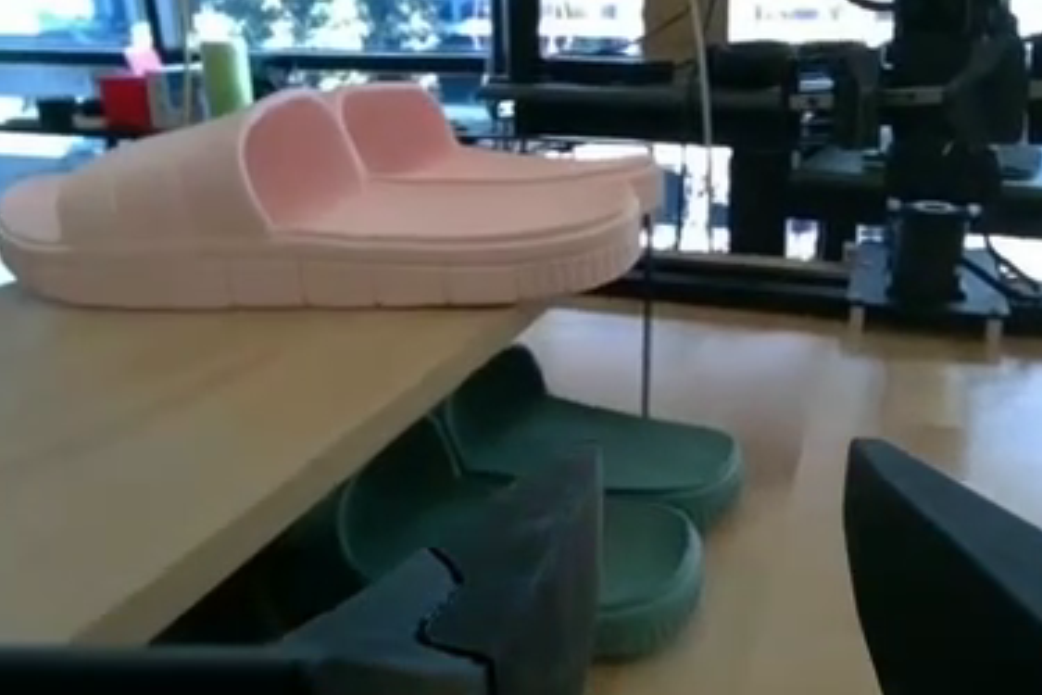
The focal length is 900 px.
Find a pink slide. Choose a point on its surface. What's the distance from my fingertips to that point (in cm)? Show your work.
Where the fingertips would meet: pixel (731, 479), depth: about 11.0 cm
Pink slide: pixel (332, 218), depth: about 31.3 cm
Ahead = object depth - fingertip depth = 31.3 - 11.0 = 20.3 cm
Right of the fingertips: about -12.0 cm
Down from the fingertips: about -5.5 cm
Straight-line distance = sqrt(ahead^2 + right^2 + down^2) = sqrt(20.3^2 + (-12.0)^2 + (-5.5)^2) = 24.2 cm
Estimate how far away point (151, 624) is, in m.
0.16
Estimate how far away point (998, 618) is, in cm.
6.7
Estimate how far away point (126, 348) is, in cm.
26.6
